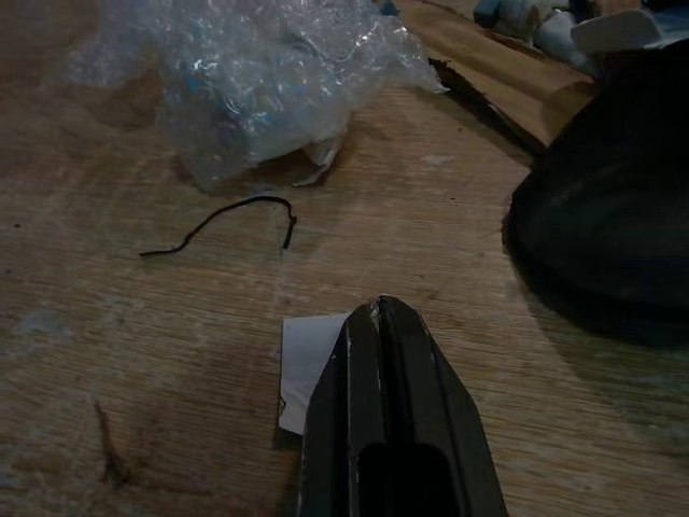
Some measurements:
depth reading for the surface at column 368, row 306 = 0.101 m.
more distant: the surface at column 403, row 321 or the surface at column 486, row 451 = The surface at column 403, row 321.
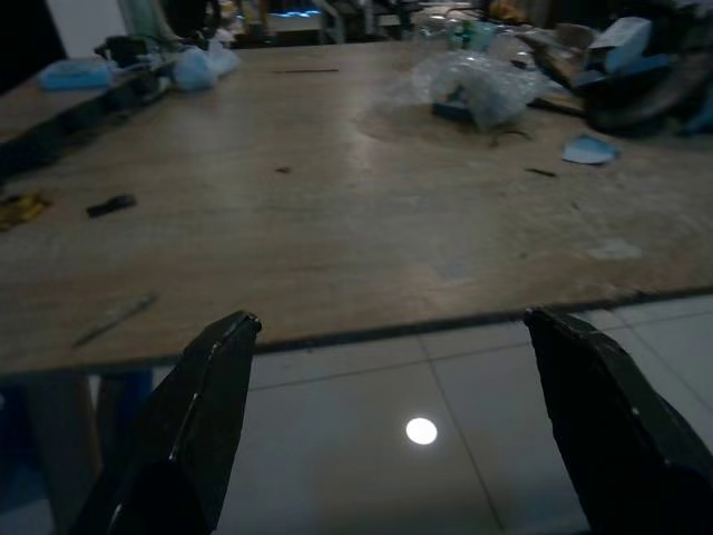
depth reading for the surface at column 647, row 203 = 0.319 m.
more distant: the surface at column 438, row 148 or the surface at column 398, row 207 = The surface at column 438, row 148.
